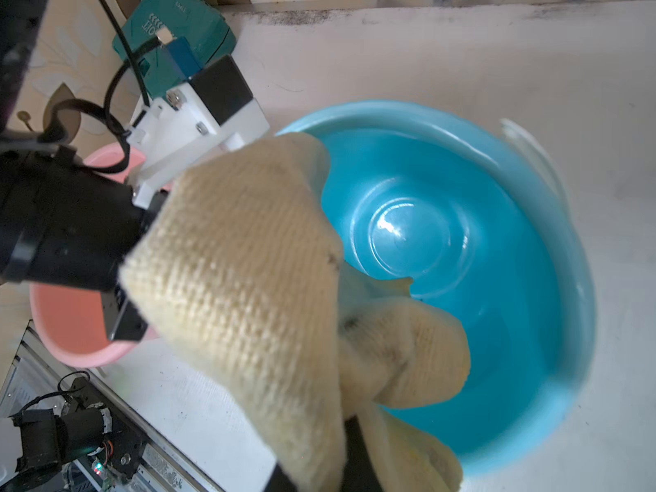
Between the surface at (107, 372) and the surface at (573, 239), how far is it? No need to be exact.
Close to 65 cm.

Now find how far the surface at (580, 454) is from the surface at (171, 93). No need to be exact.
Roughly 43 cm.

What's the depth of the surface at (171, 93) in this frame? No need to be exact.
Depth: 14 cm.

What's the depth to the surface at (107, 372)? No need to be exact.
Approximately 48 cm.

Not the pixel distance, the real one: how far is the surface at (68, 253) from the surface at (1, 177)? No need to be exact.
My estimate is 4 cm.

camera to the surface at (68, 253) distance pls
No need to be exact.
About 13 cm.

